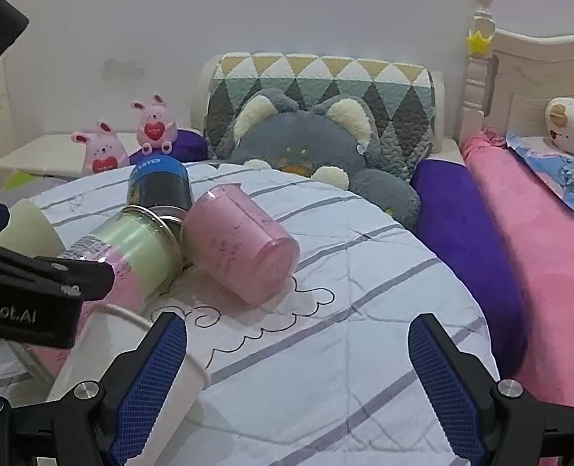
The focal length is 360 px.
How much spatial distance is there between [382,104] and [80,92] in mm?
1297

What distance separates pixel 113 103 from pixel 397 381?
1.528 meters

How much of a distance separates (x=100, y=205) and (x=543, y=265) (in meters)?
0.680

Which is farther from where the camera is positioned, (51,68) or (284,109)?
(51,68)

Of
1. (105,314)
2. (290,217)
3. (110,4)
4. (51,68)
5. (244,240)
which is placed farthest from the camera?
(51,68)

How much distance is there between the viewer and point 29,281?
0.283 feet

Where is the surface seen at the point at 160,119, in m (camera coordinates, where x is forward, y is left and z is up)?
(0.865, 0.333, 0.297)

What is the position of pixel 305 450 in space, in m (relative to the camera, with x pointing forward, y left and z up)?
(0.155, -0.008, -0.109)

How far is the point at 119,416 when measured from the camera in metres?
0.067

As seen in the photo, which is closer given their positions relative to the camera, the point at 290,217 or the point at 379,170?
the point at 290,217

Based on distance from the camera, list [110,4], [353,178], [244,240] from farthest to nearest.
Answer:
1. [110,4]
2. [353,178]
3. [244,240]

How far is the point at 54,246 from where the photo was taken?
0.228 m

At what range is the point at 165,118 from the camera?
2.868 ft

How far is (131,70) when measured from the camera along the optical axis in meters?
1.218

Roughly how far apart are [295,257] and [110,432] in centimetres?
19.5

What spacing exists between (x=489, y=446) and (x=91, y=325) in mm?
156

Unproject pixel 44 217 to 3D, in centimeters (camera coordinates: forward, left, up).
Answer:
(22.6, 18.5, 1.1)

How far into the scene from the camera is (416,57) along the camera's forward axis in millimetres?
959

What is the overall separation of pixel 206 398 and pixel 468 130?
109.0cm

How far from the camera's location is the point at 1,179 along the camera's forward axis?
4.071 feet

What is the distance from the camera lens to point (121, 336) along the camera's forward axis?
0.139m

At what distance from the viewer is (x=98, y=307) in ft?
0.479
